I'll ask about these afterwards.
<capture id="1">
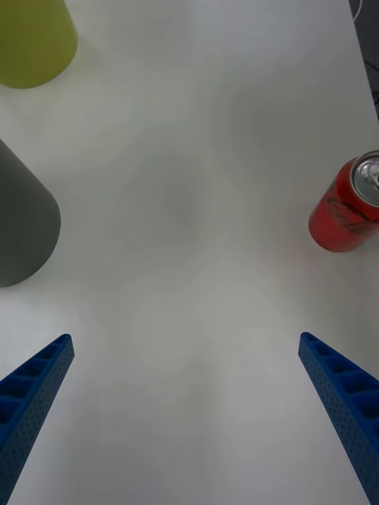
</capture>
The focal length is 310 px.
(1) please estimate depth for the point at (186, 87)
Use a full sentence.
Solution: The point at (186, 87) sits 18.1 inches from the camera.
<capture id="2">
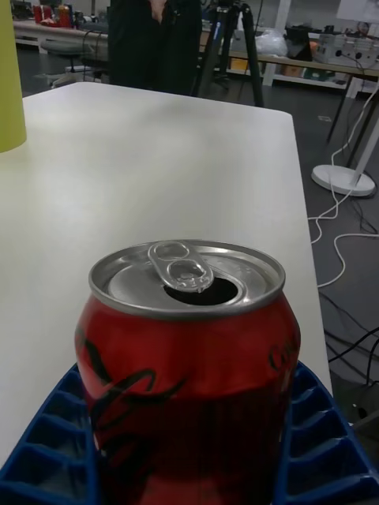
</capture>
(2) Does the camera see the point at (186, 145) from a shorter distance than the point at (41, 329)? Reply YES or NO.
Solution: NO
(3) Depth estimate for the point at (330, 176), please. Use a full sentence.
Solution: The point at (330, 176) lies at roughly 92.4 inches from the camera.
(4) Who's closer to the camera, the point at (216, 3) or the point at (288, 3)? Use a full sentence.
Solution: The nearer to the camera, of the point at (216, 3) and the point at (288, 3), is the point at (216, 3).
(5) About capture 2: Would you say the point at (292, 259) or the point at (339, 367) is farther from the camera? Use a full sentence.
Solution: Of the point at (292, 259) and the point at (339, 367), the one with the larger depth is the point at (339, 367).
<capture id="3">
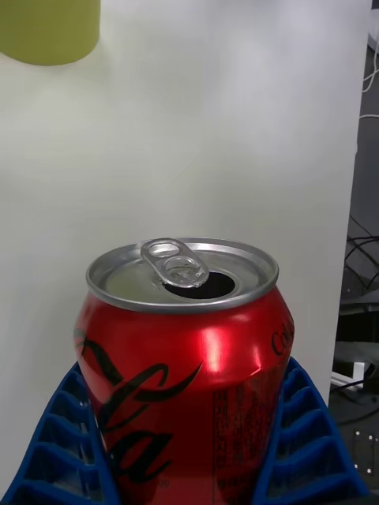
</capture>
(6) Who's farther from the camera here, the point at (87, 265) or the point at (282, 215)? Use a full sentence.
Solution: Depth comparison of the point at (87, 265) and the point at (282, 215): the farther is the point at (282, 215).
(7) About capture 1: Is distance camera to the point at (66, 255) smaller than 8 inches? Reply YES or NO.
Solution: NO
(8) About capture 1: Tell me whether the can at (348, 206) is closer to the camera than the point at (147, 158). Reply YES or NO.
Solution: YES
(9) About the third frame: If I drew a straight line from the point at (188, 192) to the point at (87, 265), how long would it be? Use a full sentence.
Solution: distance from the point at (188, 192) to the point at (87, 265) is roughly 6.1 inches
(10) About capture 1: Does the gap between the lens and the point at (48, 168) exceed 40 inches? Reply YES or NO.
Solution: NO
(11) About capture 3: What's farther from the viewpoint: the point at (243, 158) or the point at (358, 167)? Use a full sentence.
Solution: Depth comparison of the point at (243, 158) and the point at (358, 167): the farther is the point at (358, 167).
